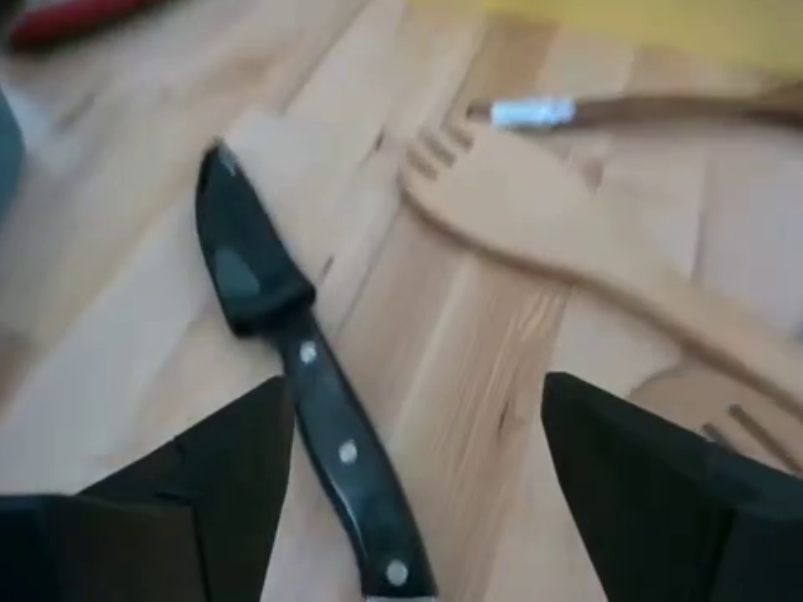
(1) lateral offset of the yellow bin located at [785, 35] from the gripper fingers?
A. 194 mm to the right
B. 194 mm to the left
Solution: A. 194 mm to the right
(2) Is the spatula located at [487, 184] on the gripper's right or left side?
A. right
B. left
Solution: A. right
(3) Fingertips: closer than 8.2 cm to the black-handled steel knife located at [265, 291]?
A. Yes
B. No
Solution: B. No
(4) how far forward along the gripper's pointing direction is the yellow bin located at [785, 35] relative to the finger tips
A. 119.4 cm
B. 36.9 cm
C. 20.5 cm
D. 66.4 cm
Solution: C. 20.5 cm
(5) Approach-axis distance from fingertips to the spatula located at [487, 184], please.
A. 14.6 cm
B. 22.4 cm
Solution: A. 14.6 cm
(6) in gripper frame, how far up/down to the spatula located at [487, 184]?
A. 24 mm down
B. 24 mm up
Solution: B. 24 mm up
